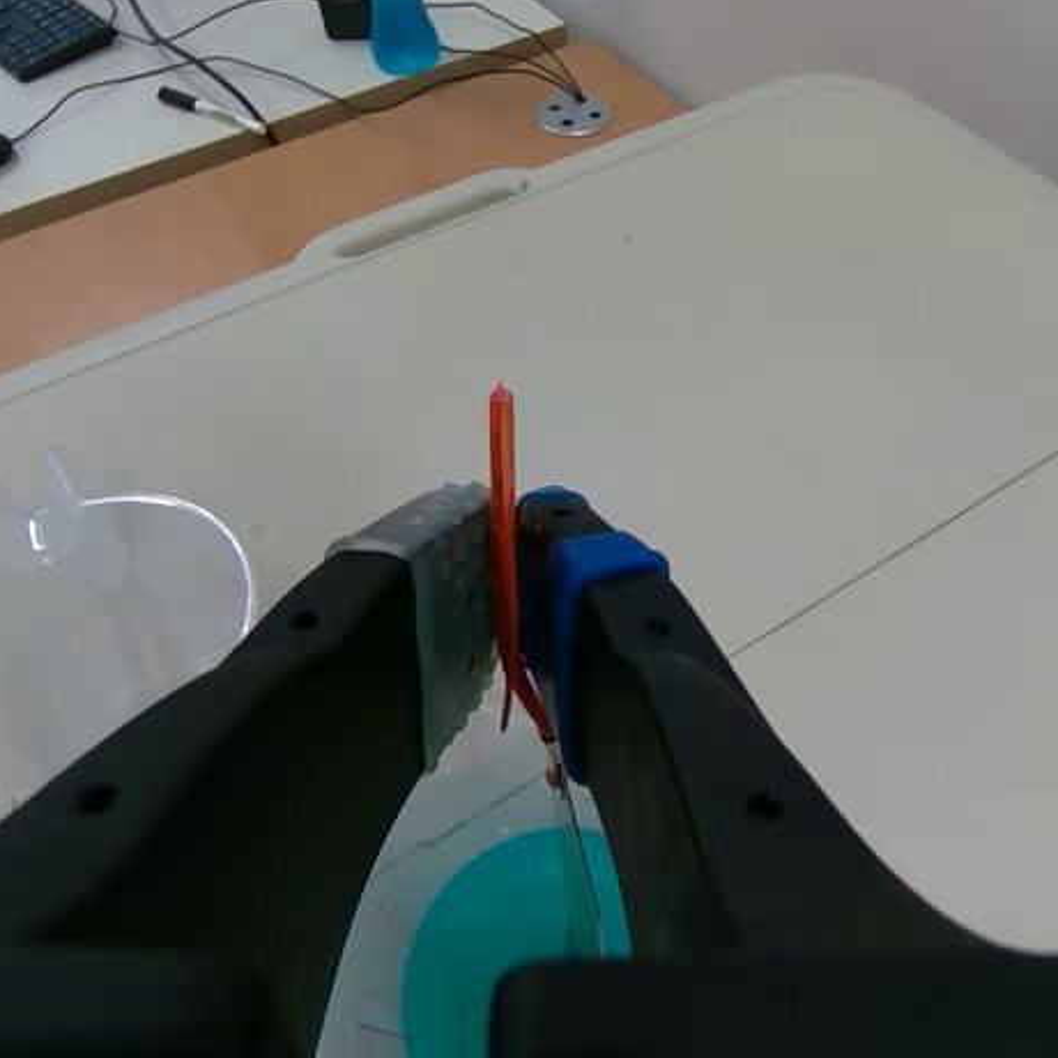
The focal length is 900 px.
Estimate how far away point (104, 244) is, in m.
0.773
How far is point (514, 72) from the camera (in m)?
0.922
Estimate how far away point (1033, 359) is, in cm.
37.8
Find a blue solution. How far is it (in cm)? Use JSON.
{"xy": [405, 40], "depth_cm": 89.7}
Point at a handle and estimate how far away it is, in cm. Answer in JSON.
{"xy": [486, 189], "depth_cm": 46.1}
